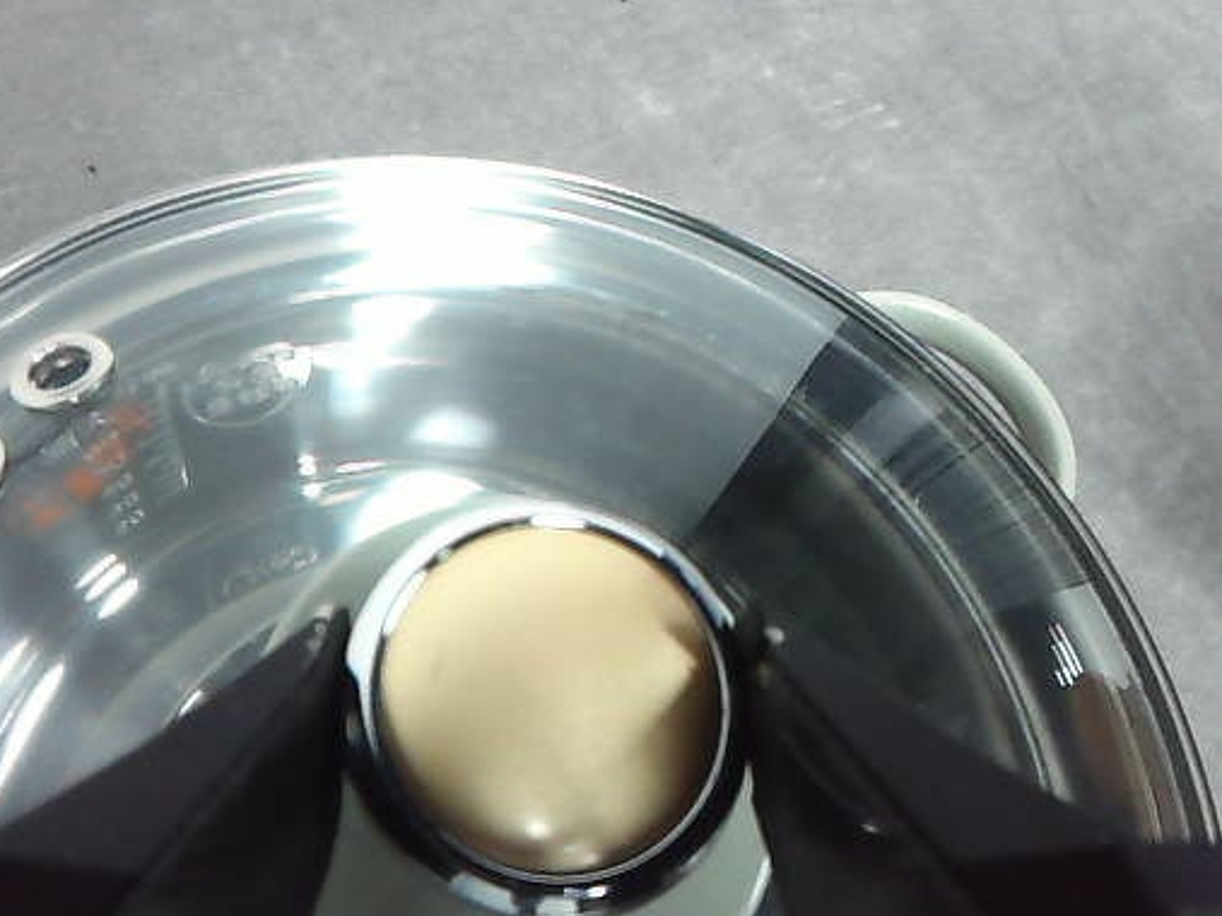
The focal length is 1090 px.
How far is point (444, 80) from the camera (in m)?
0.42
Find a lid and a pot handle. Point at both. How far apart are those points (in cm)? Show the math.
Lid: pixel (87, 490), depth ≈ 20.7 cm
Pot handle: pixel (941, 324), depth ≈ 24.7 cm
Gap in the image plane ≈ 17.9 cm
Depth gap = 24.7 - 20.7 = 4.0 cm
Total distance = sqrt(gap in the image plane^2 + depth gap^2) = sqrt(17.9^2 + 4.0^2) = 18.3 cm
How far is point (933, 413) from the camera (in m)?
0.22
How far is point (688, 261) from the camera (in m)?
0.23
